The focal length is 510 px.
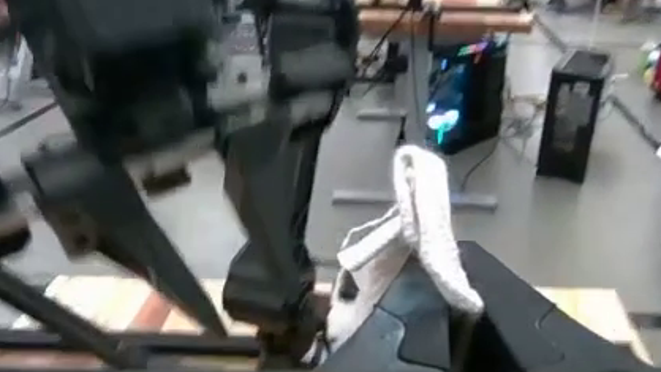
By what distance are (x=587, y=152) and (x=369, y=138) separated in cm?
115.1

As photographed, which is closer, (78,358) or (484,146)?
(78,358)

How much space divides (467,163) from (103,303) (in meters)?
2.104

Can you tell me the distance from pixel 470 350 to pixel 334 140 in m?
2.759

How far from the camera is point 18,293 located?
1.696ft

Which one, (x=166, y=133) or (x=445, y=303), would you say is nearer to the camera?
(x=445, y=303)

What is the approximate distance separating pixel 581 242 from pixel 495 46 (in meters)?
1.125

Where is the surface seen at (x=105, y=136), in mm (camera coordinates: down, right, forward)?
(-20, -89, 216)

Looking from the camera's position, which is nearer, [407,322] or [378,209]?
[407,322]

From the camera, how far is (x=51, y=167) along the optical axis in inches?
8.17

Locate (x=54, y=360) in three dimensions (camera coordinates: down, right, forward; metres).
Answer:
(0.189, -0.296, 0.592)

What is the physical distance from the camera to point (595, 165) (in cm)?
244.3

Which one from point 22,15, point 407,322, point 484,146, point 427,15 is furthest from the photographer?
point 484,146

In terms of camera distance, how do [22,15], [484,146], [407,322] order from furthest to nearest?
[484,146] > [22,15] > [407,322]

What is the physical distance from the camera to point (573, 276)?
5.727ft

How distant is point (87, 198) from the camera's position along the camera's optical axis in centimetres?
20.8

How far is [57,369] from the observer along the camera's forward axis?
579 mm

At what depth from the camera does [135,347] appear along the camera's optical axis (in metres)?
0.570

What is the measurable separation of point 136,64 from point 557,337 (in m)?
0.192

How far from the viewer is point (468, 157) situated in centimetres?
259.8

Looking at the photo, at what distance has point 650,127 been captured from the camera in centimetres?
280.1

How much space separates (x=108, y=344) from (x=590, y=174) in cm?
238.0

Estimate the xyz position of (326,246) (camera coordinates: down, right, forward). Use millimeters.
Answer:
(233, -8, 1992)
